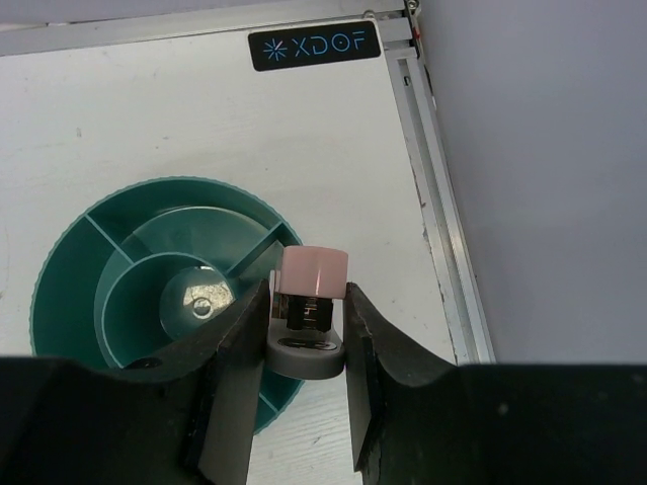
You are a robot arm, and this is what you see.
<question>Which of these is closer to the viewer: the table near (152, 132) or the pink cap near (314, 270)?
[A] the table
[B] the pink cap</question>
<answer>B</answer>
<question>Which is farther away in this picture, the teal organiser near (70, 293) or the spot at (302, 209)?
[A] the teal organiser near (70, 293)
[B] the spot at (302, 209)</question>
<answer>B</answer>
<question>How far off is the black XDOF label near (314, 47) from whoever took this picture?
[A] 33.9 centimeters
[B] 57.0 centimeters
[C] 20.1 centimeters</question>
<answer>A</answer>
<question>Report the depth difference of the spot at (115, 136) with respect to the spot at (197, 220).
[A] 9.0 centimeters
[B] 4.9 centimeters
[C] 2.7 centimeters</question>
<answer>B</answer>
